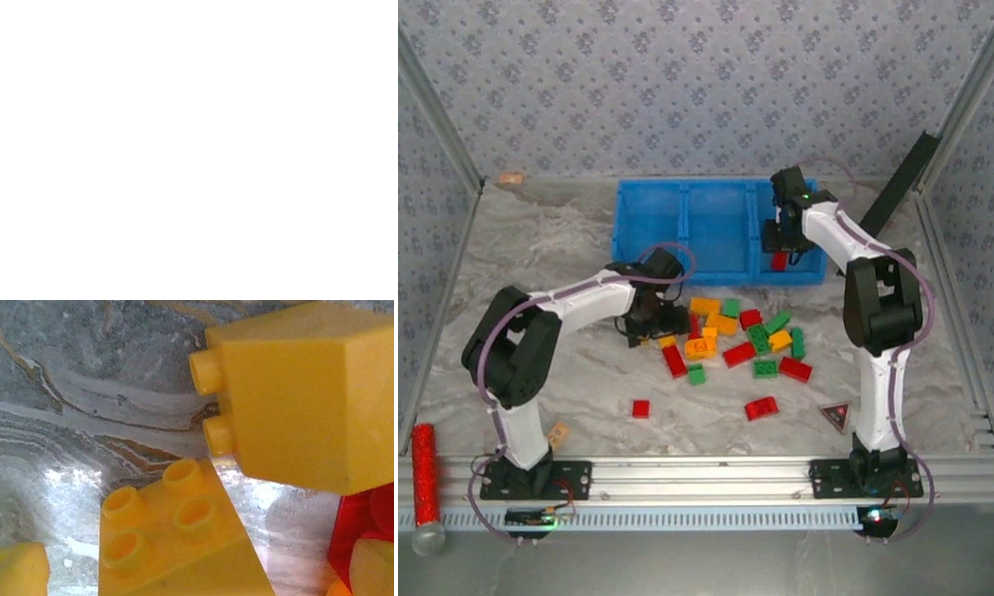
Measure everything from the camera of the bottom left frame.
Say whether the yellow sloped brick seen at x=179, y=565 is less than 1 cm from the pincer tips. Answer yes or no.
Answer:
No
